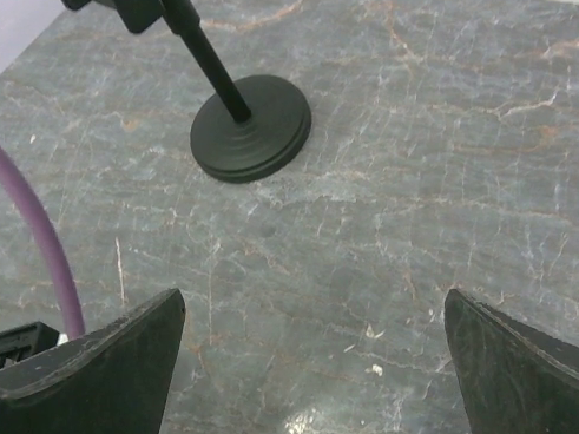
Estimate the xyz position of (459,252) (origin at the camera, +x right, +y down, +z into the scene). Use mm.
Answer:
(117, 25, 308)

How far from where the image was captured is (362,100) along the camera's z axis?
1.321 feet

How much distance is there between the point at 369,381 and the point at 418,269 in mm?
82

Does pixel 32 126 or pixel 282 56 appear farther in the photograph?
pixel 32 126

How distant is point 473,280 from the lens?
0.971ft

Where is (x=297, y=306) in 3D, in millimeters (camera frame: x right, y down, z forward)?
(6, 64, 328)

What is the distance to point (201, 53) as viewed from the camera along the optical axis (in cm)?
34.1

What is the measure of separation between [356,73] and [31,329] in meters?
0.323

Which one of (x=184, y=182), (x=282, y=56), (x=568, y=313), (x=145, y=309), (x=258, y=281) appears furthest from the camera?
(x=282, y=56)

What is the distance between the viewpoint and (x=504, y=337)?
0.099 metres

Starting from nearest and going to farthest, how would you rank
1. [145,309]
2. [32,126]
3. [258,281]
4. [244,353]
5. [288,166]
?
[145,309] < [244,353] < [258,281] < [288,166] < [32,126]

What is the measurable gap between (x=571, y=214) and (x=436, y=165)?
99 mm

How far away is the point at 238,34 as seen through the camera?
0.503 meters

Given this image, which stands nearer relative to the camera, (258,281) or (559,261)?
(559,261)

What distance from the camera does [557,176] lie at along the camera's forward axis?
312 mm

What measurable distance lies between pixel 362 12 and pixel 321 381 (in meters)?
0.353

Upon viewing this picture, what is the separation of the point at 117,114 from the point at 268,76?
0.177 metres

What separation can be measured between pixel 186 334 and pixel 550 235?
0.265 metres

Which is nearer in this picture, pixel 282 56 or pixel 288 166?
pixel 288 166

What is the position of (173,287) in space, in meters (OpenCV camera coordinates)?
(-0.091, 0.056, 0.370)

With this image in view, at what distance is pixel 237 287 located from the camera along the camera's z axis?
0.351m

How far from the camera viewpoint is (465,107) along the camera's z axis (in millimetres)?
365

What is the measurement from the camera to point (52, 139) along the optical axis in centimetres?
51.5
